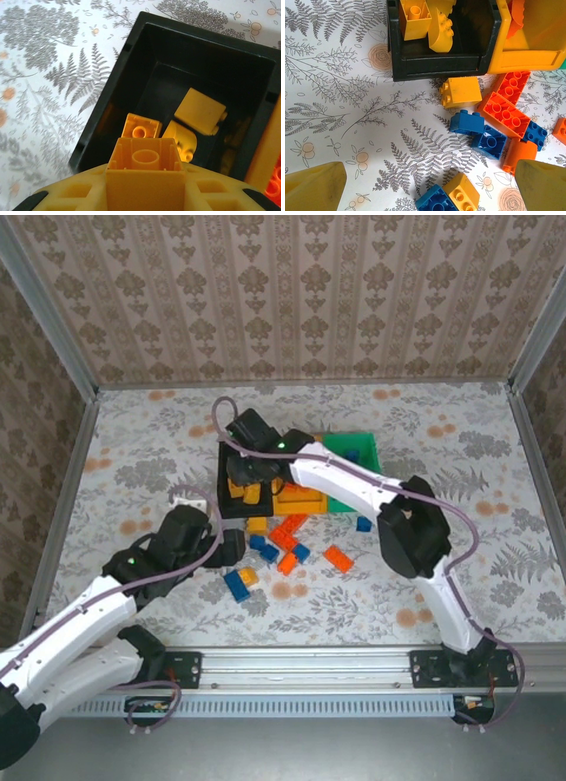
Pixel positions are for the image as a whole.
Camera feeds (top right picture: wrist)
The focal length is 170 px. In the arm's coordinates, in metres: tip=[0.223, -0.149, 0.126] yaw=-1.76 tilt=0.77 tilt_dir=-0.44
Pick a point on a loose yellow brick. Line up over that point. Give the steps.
Loose yellow brick: at (460, 91)
Where the gripper would land: (406, 162)
Gap right in the picture ≈ 0.059 m
Gap up in the picture ≈ 0.081 m
Picture right, in the arm's axes = (cos(yaw), sin(yaw)) = (cos(-1.76), sin(-1.76)) = (-0.188, -0.982)
Picture up, in the arm's axes = (-sin(yaw), cos(yaw)) = (0.982, -0.188)
Move = gap right × picture right + gap up × picture up = 0.059 × (-0.188, -0.982) + 0.081 × (0.982, -0.188) = (0.068, -0.073) m
Goal = tip + move = (0.223, -0.149) + (0.068, -0.073) = (0.291, -0.222) m
Distance to move = √(0.068² + (-0.073)²) = 0.100 m
Lined up before moving (within 0.02 m)? 0.100 ≥ 0.02, so no
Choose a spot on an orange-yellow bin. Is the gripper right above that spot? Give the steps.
Orange-yellow bin: at (531, 59)
Where the gripper would land: (406, 162)
Gap right in the picture ≈ 0.159 m
Gap up in the picture ≈ 0.129 m
Picture right, in the arm's axes = (cos(yaw), sin(yaw)) = (cos(-1.76), sin(-1.76)) = (-0.188, -0.982)
Picture up, in the arm's axes = (-sin(yaw), cos(yaw)) = (0.982, -0.188)
Move = gap right × picture right + gap up × picture up = 0.159 × (-0.188, -0.982) + 0.129 × (0.982, -0.188) = (0.097, -0.180) m
Goal = tip + move = (0.223, -0.149) + (0.097, -0.180) = (0.320, -0.329) m
Distance to move = √(0.097² + (-0.180)²) = 0.204 m
Lined up (within 0.02 m)? 0.204 ≥ 0.02, so no
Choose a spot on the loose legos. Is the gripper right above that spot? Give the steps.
Loose legos: at (504, 112)
Where the gripper would land: (406, 162)
Gap right in the picture ≈ 0.126 m
Gap up in the picture ≈ 0.062 m
Picture right, in the arm's axes = (cos(yaw), sin(yaw)) = (cos(-1.76), sin(-1.76)) = (-0.188, -0.982)
Picture up, in the arm's axes = (-sin(yaw), cos(yaw)) = (0.982, -0.188)
Move = gap right × picture right + gap up × picture up = 0.126 × (-0.188, -0.982) + 0.062 × (0.982, -0.188) = (0.037, -0.135) m
Goal = tip + move = (0.223, -0.149) + (0.037, -0.135) = (0.260, -0.284) m
Distance to move = √(0.037² + (-0.135)²) = 0.140 m
Lined up (within 0.02 m)? 0.140 ≥ 0.02, so no
